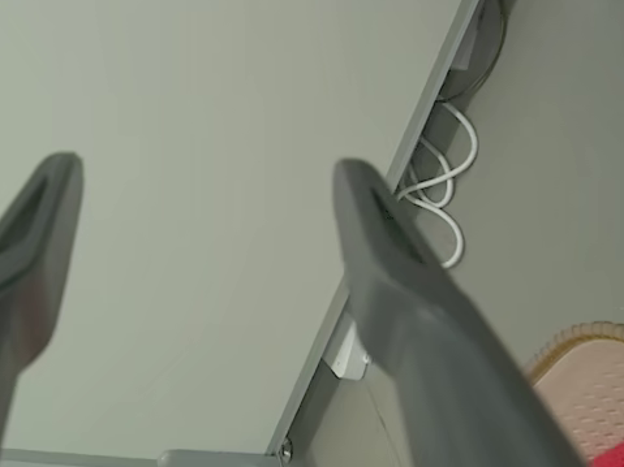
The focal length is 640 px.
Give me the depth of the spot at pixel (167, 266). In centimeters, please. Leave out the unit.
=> 79.3
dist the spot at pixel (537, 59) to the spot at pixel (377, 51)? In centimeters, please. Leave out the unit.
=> 17.3
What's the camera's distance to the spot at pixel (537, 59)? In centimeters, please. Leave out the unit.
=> 72.1
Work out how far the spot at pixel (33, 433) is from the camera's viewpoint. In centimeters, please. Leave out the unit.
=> 88.8
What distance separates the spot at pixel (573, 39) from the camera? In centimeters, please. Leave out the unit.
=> 67.7
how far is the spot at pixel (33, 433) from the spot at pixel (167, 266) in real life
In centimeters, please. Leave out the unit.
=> 33.3
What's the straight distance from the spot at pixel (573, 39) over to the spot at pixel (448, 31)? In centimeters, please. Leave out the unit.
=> 12.8
